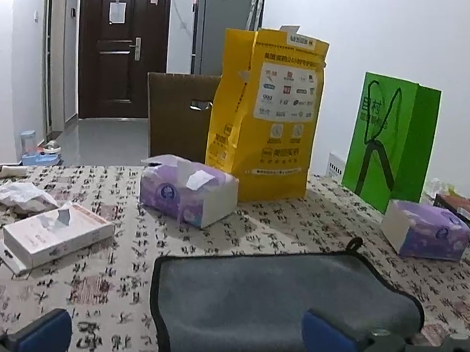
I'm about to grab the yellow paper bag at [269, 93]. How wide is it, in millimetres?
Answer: 193 millimetres
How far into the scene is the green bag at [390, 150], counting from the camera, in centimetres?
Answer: 63.1 centimetres
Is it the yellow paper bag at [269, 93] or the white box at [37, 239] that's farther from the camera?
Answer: The yellow paper bag
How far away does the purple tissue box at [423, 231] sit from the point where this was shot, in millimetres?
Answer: 481 millimetres
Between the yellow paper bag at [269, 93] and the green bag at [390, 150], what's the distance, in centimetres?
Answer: 29.1 centimetres
